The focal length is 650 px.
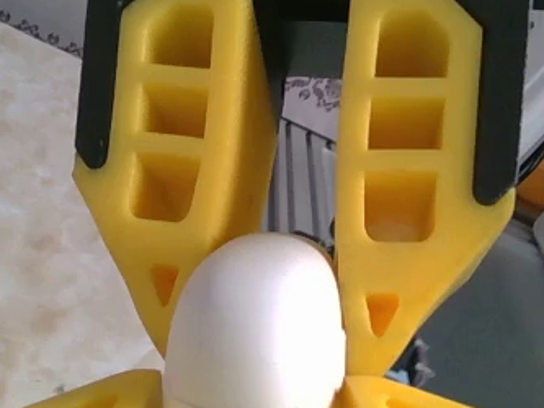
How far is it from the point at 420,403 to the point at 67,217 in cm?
46.3

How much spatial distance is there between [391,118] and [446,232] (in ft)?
0.062

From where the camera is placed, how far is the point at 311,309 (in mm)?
81

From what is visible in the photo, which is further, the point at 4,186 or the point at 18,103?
the point at 18,103

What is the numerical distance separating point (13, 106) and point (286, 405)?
0.554m

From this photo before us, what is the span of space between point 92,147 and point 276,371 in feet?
0.156

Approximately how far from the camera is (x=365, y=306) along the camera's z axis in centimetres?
9.5

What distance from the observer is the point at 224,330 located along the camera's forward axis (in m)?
0.077

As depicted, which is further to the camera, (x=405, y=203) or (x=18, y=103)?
(x=18, y=103)

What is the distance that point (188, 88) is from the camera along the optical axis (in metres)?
0.098

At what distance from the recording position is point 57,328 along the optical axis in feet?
1.418

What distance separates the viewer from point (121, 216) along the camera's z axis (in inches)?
3.90

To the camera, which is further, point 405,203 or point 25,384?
point 25,384

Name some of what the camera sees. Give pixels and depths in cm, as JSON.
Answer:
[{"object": "case", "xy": [257, 328], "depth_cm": 7.7}]

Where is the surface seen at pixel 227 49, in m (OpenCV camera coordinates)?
(-0.007, -0.024, 0.098)

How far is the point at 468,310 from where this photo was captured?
70.9 cm

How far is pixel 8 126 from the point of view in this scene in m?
0.546

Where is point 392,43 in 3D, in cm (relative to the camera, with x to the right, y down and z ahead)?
(1.9, -2.5, 9.9)
